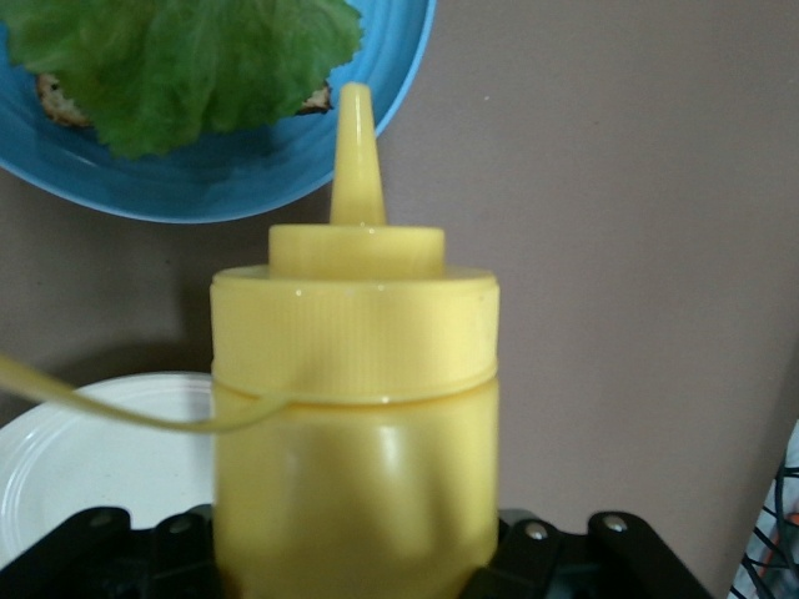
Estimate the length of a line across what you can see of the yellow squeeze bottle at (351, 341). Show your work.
Physical size ≈ 5.5 cm
Opposite edges: (214, 341), (496, 341)
Size in pixels = 496 - 214 = 282 px
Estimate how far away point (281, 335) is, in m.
0.078
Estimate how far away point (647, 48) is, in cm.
25.0
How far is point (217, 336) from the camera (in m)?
0.089
